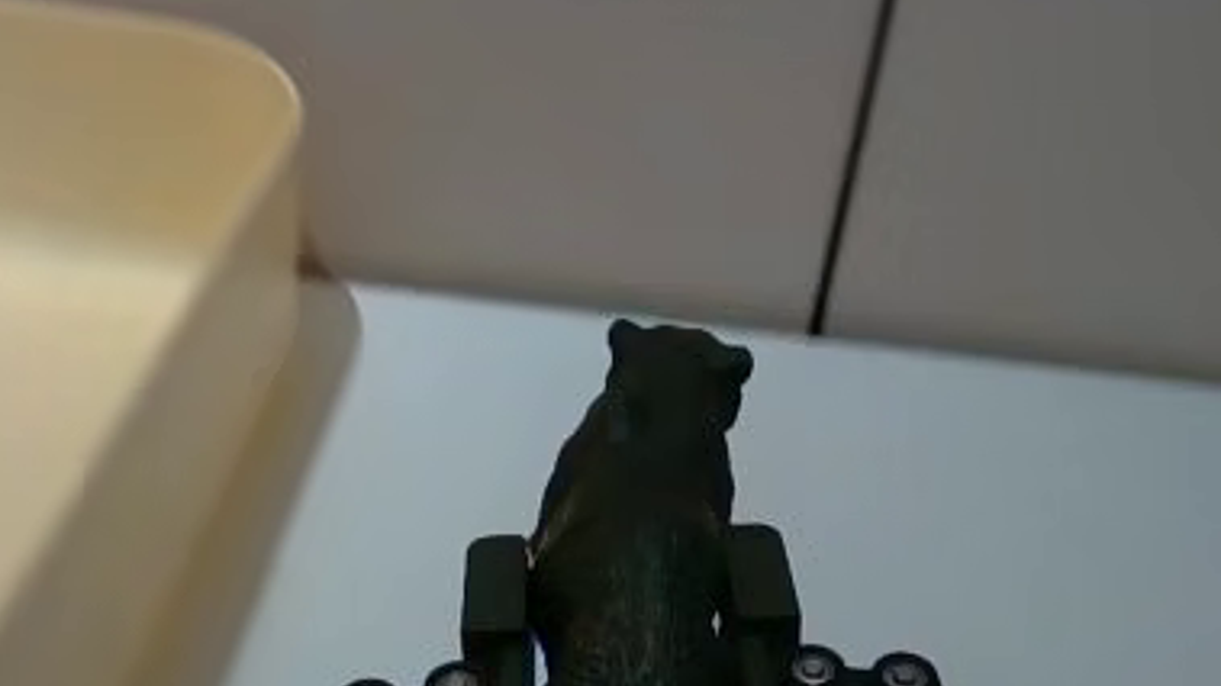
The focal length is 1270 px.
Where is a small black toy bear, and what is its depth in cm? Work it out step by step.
Location: (636, 558)
Edge pixels: (528, 576), (725, 583)
Span in pixels = √((725 − 528)² + (583 − 576)²) = 197 px
Actual span ≈ 2.5 cm
Depth = focal length × actual span ÷ span in pixels = 1270 × 2.5 ÷ 197 = 16.1 cm
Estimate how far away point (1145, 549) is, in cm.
33.9
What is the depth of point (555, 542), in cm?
16.5
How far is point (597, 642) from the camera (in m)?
0.153
